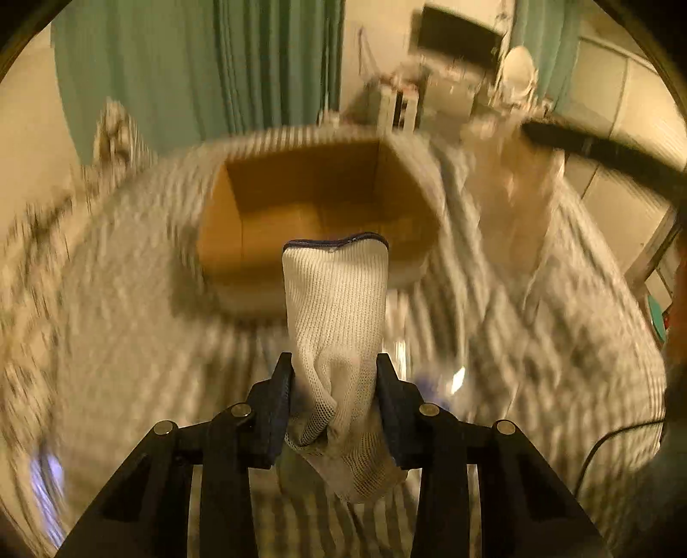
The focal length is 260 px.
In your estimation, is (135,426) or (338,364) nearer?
(338,364)

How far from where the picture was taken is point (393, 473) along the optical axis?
0.300 feet

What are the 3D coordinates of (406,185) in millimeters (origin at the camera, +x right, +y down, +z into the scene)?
(82, -121, 272)

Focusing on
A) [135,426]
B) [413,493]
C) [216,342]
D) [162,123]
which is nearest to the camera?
[135,426]

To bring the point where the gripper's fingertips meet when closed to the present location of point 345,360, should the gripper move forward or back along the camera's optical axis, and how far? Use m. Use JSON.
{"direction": "back", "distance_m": 0.024}

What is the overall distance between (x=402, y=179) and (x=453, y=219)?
0.133 metres

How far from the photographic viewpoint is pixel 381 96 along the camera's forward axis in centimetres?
134.2

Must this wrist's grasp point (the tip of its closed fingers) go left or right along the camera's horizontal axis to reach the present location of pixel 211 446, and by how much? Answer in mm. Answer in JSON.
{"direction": "left", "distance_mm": 34}

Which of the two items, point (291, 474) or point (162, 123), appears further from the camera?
point (162, 123)

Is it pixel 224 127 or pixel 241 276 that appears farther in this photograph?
pixel 224 127

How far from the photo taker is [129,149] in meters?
0.332

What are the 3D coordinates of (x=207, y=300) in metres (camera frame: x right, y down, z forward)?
(-0.141, 0.008, 0.273)

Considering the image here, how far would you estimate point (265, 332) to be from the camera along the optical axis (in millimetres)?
281

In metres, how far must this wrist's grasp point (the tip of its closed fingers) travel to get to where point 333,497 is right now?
0.125

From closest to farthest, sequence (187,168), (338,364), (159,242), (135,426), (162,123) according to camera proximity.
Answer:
(338,364) < (135,426) < (159,242) < (187,168) < (162,123)

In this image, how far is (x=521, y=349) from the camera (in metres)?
0.206

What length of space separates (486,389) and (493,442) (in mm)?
176

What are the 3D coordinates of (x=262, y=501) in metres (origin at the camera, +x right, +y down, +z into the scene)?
(-0.051, 0.150, 0.141)

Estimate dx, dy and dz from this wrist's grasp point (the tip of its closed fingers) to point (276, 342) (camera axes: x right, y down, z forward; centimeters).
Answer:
(-6.0, 1.7, 14.2)

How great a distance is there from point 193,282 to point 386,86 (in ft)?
6.008

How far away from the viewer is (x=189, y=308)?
0.251 metres

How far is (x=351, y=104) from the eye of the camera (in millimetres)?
1737

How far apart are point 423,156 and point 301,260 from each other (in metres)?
0.463

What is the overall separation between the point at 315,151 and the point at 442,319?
26.1 centimetres

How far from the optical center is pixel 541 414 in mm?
159

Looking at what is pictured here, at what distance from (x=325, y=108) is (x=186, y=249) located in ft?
6.744

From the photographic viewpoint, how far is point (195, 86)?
105.1 centimetres
